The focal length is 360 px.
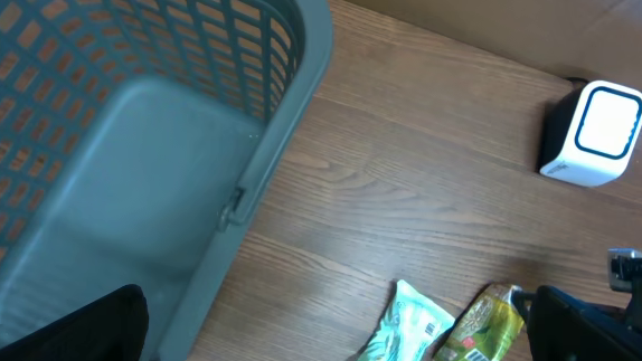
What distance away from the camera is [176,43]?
1.238 feet

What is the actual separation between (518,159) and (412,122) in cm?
16.5

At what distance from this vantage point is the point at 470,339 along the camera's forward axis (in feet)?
1.409

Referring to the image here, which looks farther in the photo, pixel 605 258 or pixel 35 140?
pixel 605 258

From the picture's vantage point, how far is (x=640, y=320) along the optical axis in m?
0.319

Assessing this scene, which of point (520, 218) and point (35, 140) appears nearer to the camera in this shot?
point (35, 140)

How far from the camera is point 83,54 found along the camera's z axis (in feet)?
1.305

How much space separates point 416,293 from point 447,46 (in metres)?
0.371

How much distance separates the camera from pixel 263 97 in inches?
16.04

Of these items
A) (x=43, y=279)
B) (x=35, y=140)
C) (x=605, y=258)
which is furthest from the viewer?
(x=605, y=258)

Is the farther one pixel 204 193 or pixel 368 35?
pixel 368 35

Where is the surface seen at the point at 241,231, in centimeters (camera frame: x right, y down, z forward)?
(-4.5, 2.9, 20.8)

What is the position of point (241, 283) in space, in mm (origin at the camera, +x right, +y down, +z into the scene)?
(-102, 131, 466)

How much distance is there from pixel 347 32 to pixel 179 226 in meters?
0.367

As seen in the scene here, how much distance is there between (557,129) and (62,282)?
67.1 cm

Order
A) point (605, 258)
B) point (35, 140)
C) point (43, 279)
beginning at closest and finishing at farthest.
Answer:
point (35, 140), point (43, 279), point (605, 258)

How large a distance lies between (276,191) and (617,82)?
52.7 cm

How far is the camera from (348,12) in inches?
21.84

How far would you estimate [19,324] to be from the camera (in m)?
0.436

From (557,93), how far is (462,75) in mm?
152

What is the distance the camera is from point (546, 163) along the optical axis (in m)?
0.491

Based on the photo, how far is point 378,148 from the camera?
512 mm

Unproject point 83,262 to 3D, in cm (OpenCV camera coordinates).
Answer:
(-29.2, 10.0, 45.3)
